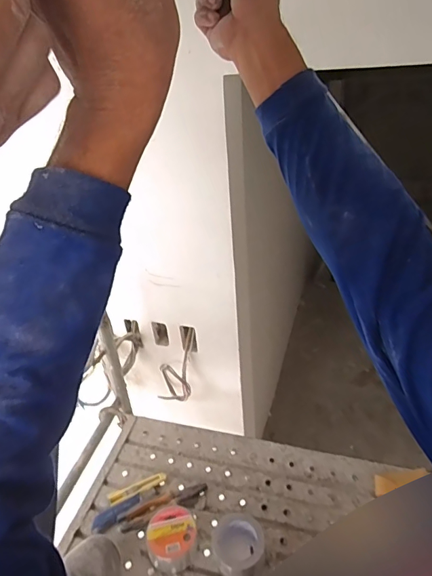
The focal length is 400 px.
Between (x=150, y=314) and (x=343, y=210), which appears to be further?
(x=150, y=314)

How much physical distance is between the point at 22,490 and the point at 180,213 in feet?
3.05

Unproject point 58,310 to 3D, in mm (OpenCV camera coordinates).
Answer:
(-90, 12, 233)

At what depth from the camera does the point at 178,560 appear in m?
0.88

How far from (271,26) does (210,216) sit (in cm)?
71.2

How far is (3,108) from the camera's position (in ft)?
0.55

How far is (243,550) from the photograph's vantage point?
89.4 cm

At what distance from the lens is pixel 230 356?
4.330 ft

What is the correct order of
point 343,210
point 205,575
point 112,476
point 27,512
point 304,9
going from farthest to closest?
point 304,9, point 112,476, point 205,575, point 343,210, point 27,512

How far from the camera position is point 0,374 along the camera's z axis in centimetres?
22.4

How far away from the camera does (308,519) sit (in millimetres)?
943

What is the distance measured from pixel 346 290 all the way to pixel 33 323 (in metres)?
0.26

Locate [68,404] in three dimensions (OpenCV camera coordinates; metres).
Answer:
(-0.095, 0.073, 0.269)

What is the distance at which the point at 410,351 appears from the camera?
0.30 metres

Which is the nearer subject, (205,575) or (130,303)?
(205,575)

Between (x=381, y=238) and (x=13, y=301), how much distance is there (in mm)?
284

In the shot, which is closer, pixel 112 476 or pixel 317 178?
pixel 317 178

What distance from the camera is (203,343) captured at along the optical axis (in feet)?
4.38

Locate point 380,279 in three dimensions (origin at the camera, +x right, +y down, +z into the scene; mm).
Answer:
(137, -8, 336)

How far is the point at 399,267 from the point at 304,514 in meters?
0.81

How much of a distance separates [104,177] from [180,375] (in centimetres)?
121.2

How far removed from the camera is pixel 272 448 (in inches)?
43.24

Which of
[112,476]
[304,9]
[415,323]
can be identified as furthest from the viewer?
[304,9]
